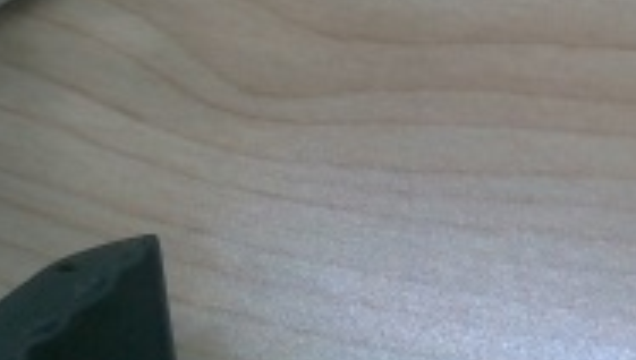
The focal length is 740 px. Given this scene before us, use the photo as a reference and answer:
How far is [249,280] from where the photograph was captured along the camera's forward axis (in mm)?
108

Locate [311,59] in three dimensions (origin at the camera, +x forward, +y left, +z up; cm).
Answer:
(12.6, 0.0, 2.0)

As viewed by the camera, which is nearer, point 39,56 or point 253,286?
point 253,286

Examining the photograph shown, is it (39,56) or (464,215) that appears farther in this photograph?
(39,56)

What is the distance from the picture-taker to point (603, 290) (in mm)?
98

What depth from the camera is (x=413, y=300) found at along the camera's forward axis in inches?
4.02

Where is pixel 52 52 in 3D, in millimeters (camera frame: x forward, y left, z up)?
(135, 43, 21)

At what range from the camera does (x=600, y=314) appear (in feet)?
0.315

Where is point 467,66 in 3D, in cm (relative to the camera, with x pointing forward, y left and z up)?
(12.0, -2.5, 1.9)

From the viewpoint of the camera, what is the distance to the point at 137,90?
0.421 ft

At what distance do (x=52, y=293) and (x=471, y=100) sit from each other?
0.068 m

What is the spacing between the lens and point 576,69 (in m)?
0.116

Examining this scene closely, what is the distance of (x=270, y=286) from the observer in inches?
4.22

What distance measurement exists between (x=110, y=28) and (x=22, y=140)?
2.4 centimetres

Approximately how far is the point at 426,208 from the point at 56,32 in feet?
0.235

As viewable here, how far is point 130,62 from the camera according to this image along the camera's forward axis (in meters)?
0.131

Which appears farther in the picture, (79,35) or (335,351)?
(79,35)

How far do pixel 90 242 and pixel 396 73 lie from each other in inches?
2.09

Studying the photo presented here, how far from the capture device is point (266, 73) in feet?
0.412

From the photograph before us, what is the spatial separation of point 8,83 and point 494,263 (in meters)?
0.085
